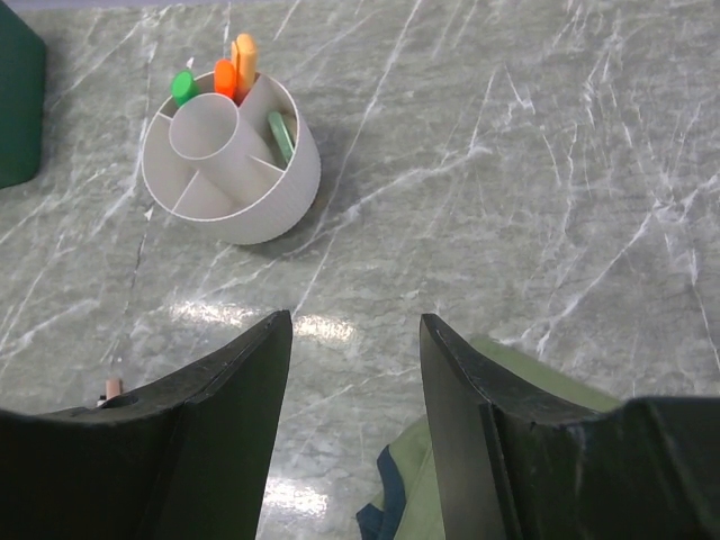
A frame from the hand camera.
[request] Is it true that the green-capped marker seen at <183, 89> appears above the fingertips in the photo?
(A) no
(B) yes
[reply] (B) yes
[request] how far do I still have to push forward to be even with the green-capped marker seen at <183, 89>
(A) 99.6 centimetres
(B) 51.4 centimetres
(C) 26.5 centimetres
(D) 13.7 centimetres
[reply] (C) 26.5 centimetres
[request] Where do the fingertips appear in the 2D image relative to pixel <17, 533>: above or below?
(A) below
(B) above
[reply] (B) above
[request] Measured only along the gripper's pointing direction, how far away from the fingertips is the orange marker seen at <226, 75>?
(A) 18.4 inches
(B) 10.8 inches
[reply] (B) 10.8 inches
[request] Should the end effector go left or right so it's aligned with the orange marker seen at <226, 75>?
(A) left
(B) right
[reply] (A) left
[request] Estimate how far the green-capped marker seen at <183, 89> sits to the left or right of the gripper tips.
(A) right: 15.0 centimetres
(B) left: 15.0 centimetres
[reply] (B) left: 15.0 centimetres
